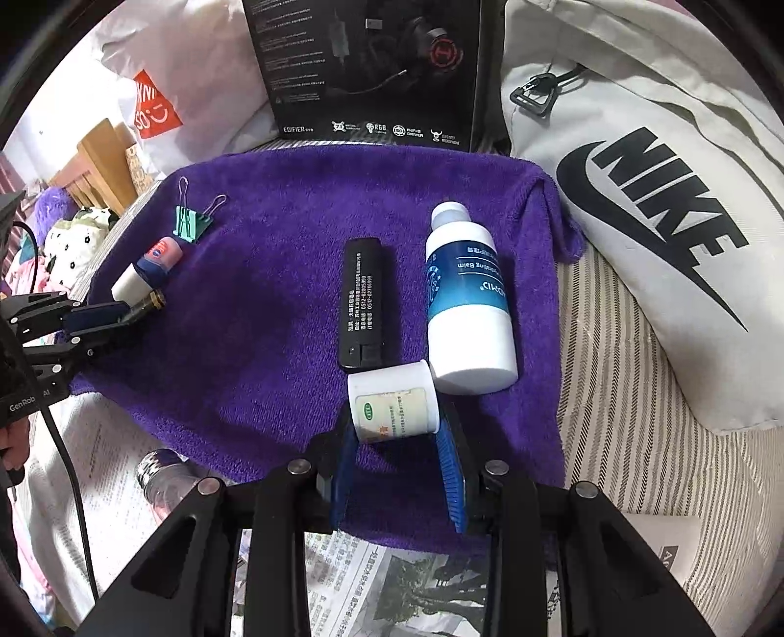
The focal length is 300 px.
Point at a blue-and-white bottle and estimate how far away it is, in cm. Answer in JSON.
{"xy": [466, 304], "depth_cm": 11.4}
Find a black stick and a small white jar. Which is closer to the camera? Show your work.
Black stick: at (360, 304), depth ≈ 14.5 cm
Small white jar: at (392, 406), depth ≈ 10.3 cm
Comparison: 10.3 < 14.5
Closer: small white jar
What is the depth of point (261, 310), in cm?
16.1
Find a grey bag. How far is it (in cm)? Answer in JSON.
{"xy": [637, 195], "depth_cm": 11.0}
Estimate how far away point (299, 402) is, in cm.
13.6
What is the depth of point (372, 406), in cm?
10.3
